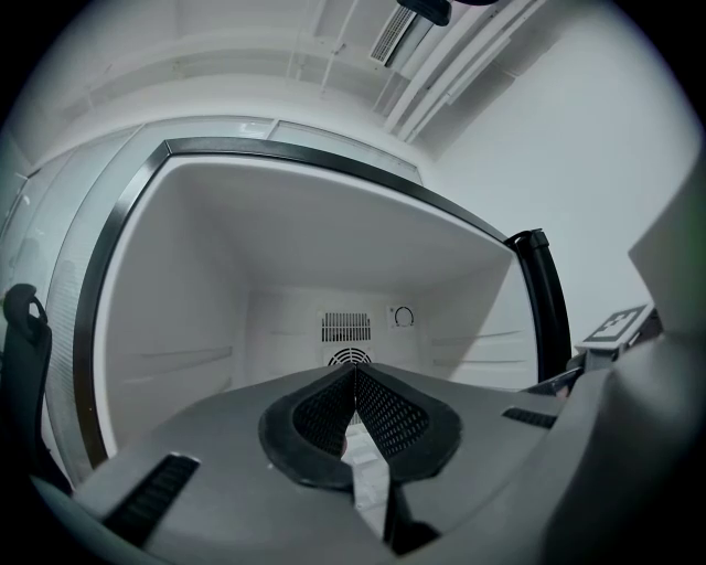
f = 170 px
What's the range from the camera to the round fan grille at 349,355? 25.5 centimetres
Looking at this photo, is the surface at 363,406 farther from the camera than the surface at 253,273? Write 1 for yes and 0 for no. 0
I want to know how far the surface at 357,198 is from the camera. 10.1 centimetres
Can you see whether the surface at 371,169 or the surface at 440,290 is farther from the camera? the surface at 440,290
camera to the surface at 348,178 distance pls 9.3 centimetres
